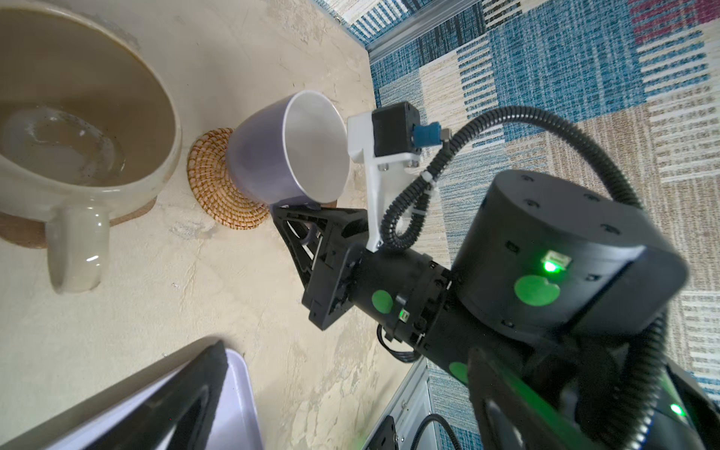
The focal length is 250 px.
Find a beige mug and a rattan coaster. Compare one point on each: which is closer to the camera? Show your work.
Beige mug: at (91, 120), depth ≈ 19.0 cm
Rattan coaster: at (228, 207), depth ≈ 27.1 cm
Compare the depths: 19.0 < 27.1
Closer: beige mug
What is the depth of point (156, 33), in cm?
24.1
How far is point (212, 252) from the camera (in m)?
0.26
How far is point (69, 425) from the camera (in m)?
0.17
